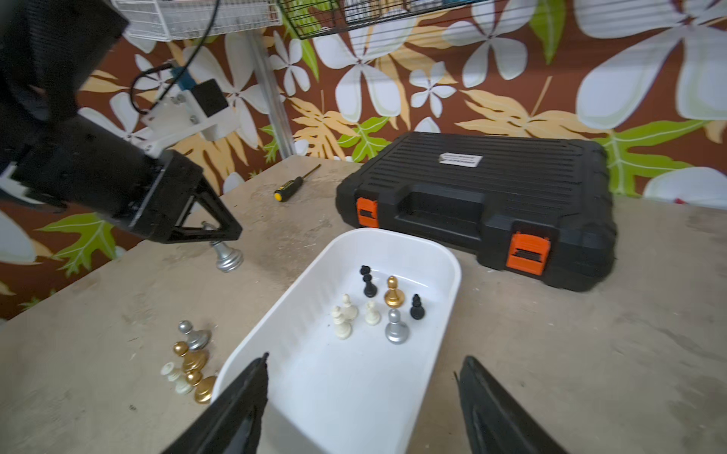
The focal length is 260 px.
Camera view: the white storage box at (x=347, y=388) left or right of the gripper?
left

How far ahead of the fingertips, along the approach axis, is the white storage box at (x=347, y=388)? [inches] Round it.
4 inches

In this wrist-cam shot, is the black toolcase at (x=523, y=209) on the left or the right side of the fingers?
right

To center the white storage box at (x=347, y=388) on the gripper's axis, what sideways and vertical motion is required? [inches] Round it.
left by 1 inch / down by 6 inches

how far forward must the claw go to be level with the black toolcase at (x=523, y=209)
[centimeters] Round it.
22 centimeters

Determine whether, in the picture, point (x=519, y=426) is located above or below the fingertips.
below

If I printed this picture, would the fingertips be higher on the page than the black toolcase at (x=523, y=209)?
no

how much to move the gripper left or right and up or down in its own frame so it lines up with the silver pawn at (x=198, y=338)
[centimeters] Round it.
left by 21 centimeters, then down by 17 centimeters

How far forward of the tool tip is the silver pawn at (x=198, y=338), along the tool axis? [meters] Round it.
0.16 meters

